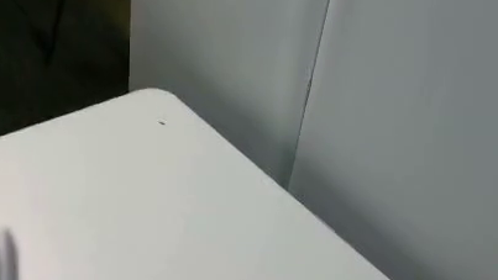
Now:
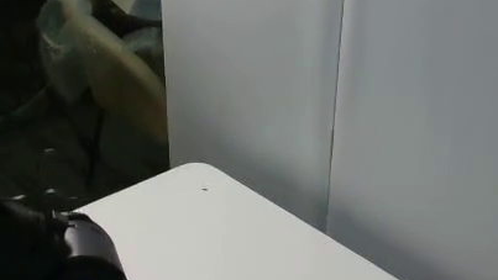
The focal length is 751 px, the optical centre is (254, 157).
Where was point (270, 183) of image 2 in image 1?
[235, 120]
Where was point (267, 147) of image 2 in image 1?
[236, 82]
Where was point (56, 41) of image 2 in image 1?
out of view
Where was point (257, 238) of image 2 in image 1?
[214, 188]
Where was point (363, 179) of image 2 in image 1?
[337, 138]
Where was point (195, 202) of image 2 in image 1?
[151, 137]
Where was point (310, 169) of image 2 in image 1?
[281, 116]
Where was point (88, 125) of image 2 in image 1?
out of view
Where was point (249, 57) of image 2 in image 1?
out of view
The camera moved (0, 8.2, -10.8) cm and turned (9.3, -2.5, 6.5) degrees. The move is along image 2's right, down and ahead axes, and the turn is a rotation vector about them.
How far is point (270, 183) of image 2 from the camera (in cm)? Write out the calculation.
Match in image 1: (235, 120)
Lens distortion: small
With the camera's turn undone = (235, 120) rotated by (-9.3, 2.5, -6.5) degrees = (271, 243)
Shift in y = 243 - 183 = 60 px
Pixels from centre = 243 - 157 = 86 px
Depth = (focal length * move down - pixels from centre * move ahead) / shift = (751 * 8.2 - 86 * (-10.8)) / 60 = (6158.2 - (-928.8)) / 60 = 7087 / 60 = 118.1 cm
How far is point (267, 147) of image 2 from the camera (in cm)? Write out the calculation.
Match in image 1: (236, 82)
Lens distortion: small
With the camera's turn undone = (236, 82) rotated by (-9.3, 2.5, -6.5) degrees = (267, 205)
Shift in y = 205 - 147 = 58 px
Pixels from centre = 205 - 157 = 48 px
Depth = (focal length * move down - pixels from centre * move ahead) / shift = (751 * 8.2 - 48 * (-10.8)) / 58 = (6158.2 - (-518.4)) / 58 = 6676.6 / 58 = 115.1 cm
